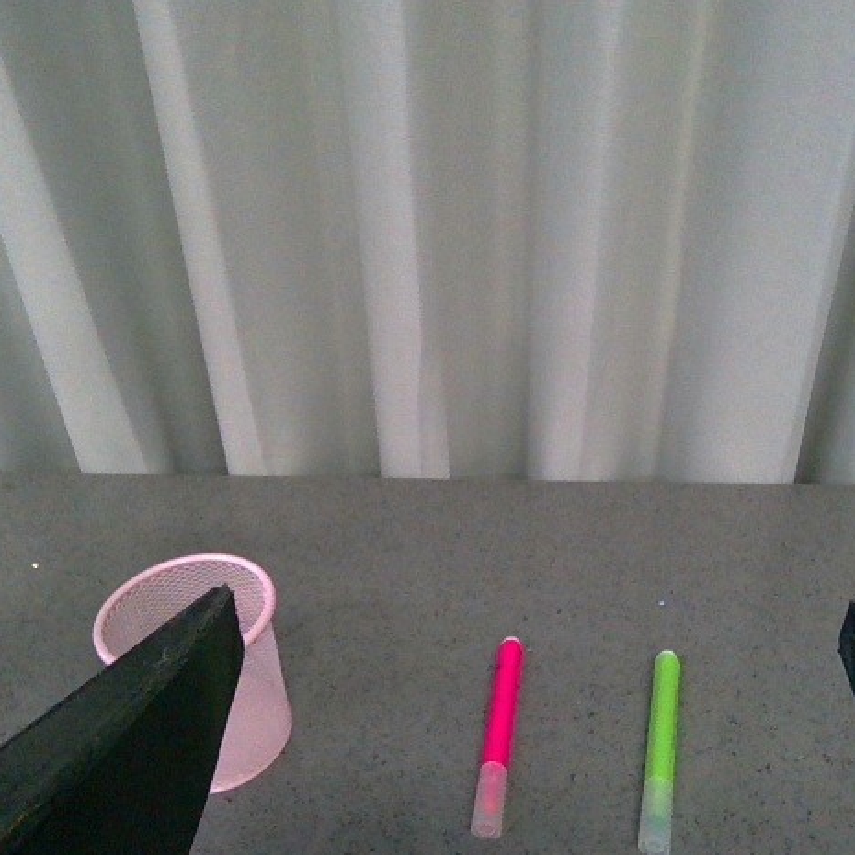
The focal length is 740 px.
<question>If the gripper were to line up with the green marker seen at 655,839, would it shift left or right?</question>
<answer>right</answer>
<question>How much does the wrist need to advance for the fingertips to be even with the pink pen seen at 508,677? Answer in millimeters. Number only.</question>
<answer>234</answer>
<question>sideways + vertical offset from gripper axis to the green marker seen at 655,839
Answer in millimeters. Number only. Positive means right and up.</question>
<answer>[83, -275]</answer>
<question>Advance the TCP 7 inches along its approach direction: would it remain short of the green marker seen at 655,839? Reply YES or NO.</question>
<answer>NO</answer>
